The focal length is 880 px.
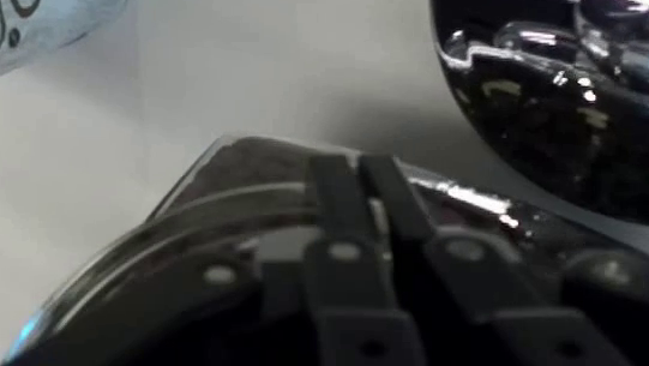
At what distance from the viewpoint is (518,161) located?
0.267 m

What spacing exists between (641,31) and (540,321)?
15.6 cm

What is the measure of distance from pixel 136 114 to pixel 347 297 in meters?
0.230

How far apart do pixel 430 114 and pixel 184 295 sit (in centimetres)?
18.4

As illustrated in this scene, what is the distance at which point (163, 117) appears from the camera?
32.8cm

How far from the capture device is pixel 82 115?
1.124 feet

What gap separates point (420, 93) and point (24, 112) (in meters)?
0.168

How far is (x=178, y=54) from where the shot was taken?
0.317 m

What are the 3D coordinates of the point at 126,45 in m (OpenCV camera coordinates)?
(-0.075, -0.052, 0.324)

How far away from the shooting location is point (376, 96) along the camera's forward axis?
29.3 centimetres

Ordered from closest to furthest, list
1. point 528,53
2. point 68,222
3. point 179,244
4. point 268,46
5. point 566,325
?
point 566,325 → point 179,244 → point 528,53 → point 268,46 → point 68,222

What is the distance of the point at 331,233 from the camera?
0.455 ft

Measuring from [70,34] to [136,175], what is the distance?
73mm

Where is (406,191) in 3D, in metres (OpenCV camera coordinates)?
(0.014, 0.001, 0.156)

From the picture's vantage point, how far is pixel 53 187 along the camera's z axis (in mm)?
361

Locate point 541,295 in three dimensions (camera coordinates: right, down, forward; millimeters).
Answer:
(29, 15, 128)

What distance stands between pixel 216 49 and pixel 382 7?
6.3cm

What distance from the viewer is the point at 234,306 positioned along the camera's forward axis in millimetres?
117

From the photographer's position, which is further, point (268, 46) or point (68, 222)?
point (68, 222)

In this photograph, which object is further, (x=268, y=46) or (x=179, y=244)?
(x=268, y=46)

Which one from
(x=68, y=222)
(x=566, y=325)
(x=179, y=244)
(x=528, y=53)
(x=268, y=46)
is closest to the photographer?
(x=566, y=325)

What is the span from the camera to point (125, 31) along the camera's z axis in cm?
32.2
